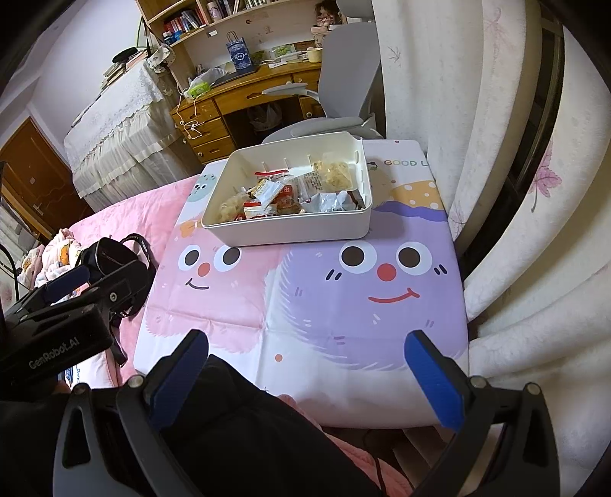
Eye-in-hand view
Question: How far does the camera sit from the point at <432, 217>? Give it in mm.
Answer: 407 mm

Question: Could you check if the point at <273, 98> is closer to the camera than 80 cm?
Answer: no

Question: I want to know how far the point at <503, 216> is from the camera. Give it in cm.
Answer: 34.4 cm

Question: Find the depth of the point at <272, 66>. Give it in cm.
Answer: 104.9 cm

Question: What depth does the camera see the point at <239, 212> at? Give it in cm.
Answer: 45.7 cm

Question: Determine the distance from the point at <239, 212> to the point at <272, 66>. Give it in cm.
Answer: 125.3 cm

